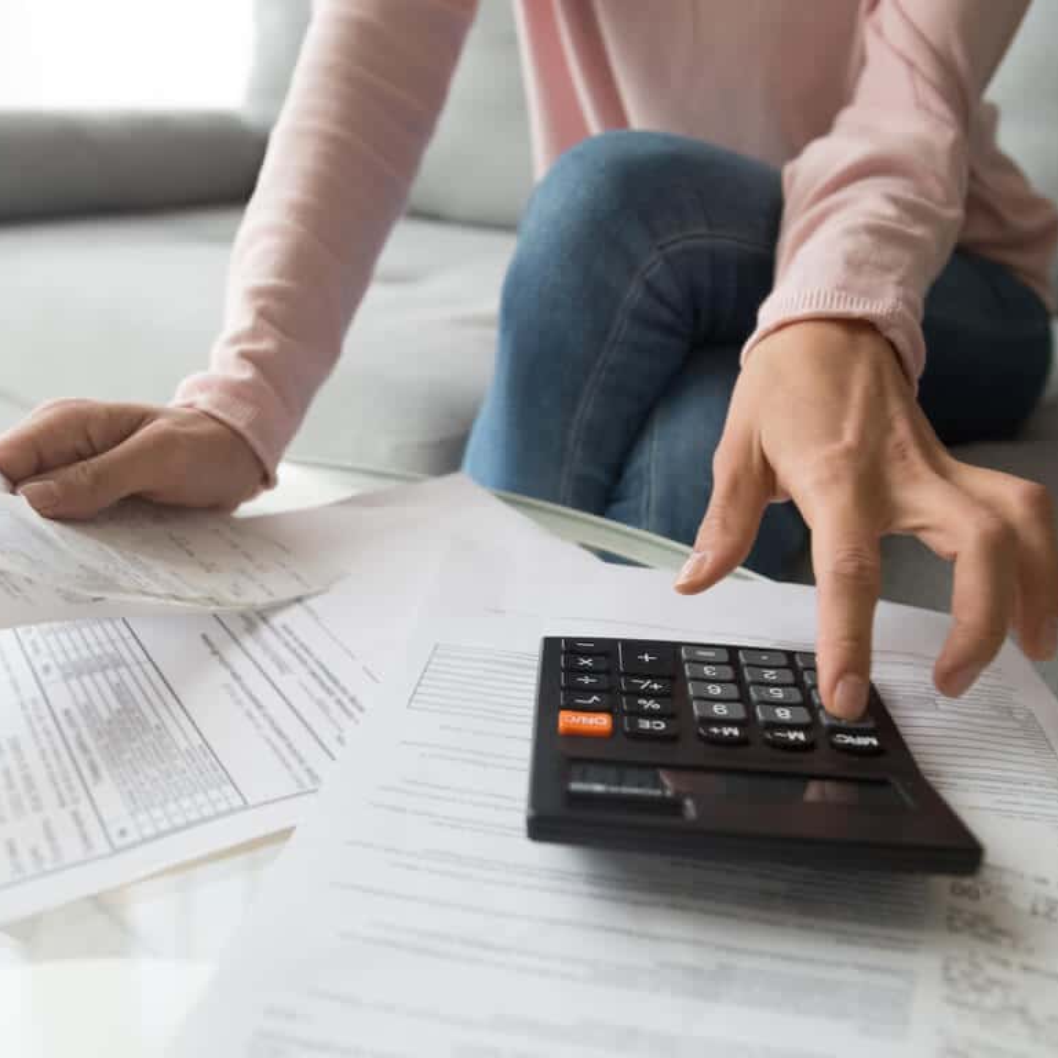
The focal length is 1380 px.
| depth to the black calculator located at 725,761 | 46.4 centimetres |
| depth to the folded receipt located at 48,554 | 57.3 centimetres |
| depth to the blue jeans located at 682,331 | 81.4 centimetres |
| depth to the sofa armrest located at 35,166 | 160.2 centimetres |
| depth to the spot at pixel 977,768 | 49.1 centimetres |
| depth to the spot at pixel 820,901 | 43.5 centimetres |
